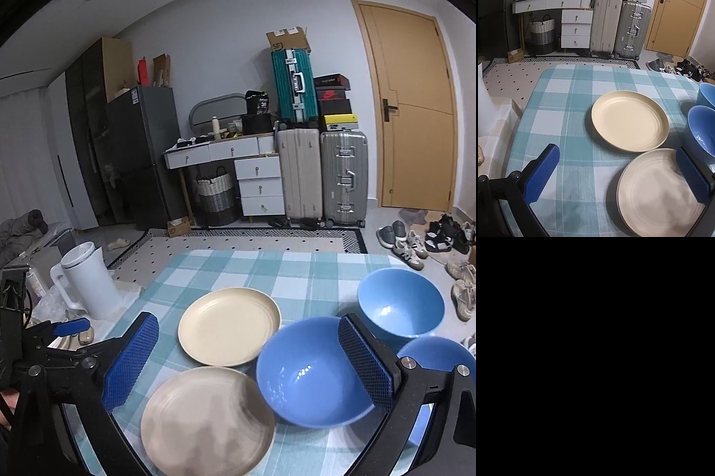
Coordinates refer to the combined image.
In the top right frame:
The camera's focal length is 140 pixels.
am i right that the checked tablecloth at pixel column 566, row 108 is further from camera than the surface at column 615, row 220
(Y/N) Y.
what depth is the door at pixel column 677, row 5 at 158.6 cm.
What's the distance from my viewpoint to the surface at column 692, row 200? 23.3 cm.
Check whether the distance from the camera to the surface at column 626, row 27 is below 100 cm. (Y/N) N.
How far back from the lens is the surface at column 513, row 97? 122.7 cm.
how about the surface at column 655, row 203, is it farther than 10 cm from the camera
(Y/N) Y.
